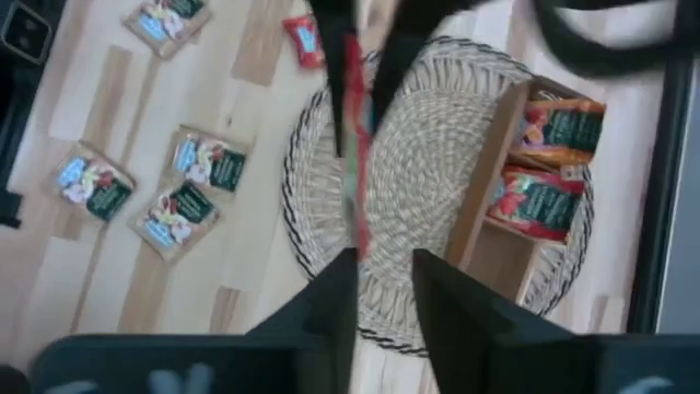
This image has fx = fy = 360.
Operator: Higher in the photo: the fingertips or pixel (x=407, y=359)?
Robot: the fingertips
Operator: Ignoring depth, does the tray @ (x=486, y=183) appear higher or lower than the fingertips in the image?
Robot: higher
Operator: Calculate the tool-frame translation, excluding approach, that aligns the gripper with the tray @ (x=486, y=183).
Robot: 132 mm to the right and 59 mm down
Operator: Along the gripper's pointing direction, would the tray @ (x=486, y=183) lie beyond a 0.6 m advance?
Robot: nope
